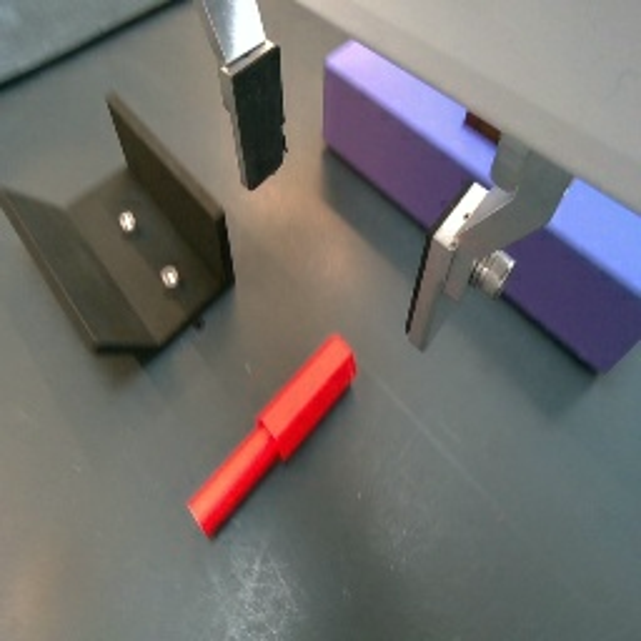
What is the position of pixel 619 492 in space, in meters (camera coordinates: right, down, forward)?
(0.160, 0.067, 0.202)

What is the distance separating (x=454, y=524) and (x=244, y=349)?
13.4 centimetres

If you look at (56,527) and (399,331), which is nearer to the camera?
(56,527)

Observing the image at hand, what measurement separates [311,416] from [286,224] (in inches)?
4.67

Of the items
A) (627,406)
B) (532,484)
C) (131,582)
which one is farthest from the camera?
(627,406)

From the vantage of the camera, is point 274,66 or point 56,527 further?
point 56,527

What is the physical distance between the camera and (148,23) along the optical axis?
1.284ft

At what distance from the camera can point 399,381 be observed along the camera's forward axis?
22.6cm

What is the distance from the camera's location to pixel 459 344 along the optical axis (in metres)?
0.239

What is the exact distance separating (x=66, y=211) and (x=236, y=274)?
0.126 m

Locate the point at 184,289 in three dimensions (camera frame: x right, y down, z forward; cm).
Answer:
(-8.0, -1.4, 24.3)

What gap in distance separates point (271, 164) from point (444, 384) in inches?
5.27

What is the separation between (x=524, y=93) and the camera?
0.198 feet

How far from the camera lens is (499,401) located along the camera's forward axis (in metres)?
0.222

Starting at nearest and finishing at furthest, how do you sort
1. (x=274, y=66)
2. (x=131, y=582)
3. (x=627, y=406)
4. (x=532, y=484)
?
1. (x=274, y=66)
2. (x=131, y=582)
3. (x=532, y=484)
4. (x=627, y=406)

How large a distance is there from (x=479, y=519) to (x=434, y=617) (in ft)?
0.141

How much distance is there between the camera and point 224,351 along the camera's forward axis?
23.2 centimetres

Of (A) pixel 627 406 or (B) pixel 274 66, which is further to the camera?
(A) pixel 627 406

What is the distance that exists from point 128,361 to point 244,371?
68mm

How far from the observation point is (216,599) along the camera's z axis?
0.177 meters

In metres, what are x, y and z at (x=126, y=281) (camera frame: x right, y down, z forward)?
(-0.117, -0.018, 0.244)

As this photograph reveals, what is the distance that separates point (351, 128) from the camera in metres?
0.284

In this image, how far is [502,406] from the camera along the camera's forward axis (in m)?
0.221
